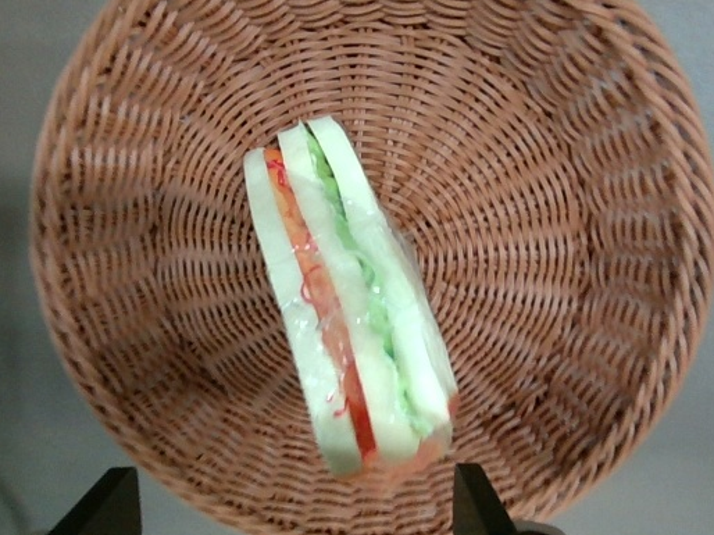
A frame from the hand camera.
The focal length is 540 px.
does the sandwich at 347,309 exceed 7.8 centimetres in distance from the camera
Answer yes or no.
yes
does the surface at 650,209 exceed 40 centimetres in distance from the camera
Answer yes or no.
no
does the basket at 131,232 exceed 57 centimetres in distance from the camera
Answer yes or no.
no
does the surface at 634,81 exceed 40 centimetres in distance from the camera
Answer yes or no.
no
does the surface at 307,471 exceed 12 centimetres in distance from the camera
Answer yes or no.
yes
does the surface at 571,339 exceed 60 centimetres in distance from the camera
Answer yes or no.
no
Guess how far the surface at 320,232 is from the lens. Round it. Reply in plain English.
Estimated at 21 centimetres.
